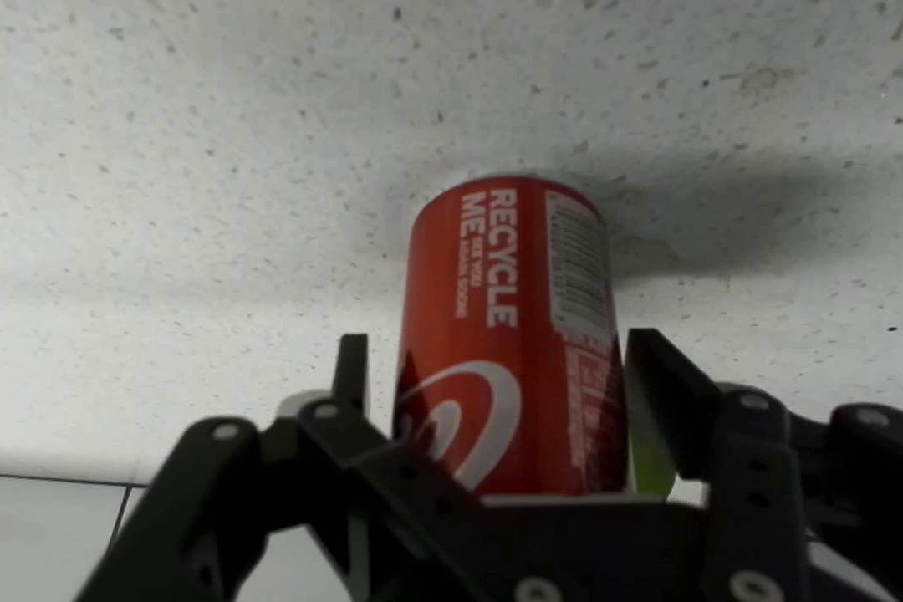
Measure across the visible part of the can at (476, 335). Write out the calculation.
Real size ≈ 5.1 cm
Edges: (401, 335), (616, 335)
Size in the image = 616 − 401 = 215 px
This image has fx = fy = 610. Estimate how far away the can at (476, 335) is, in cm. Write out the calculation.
Depth = focal length × real size ÷ size in the image = 610 × 5.1 ÷ 215 = 14.5 cm
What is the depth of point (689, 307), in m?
0.21
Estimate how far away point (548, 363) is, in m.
0.13
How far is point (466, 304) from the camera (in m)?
0.14
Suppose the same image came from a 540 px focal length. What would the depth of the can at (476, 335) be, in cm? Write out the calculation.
Depth = focal length × real size ÷ size in the image = 540 × 5.1 ÷ 215 = 12.8 cm
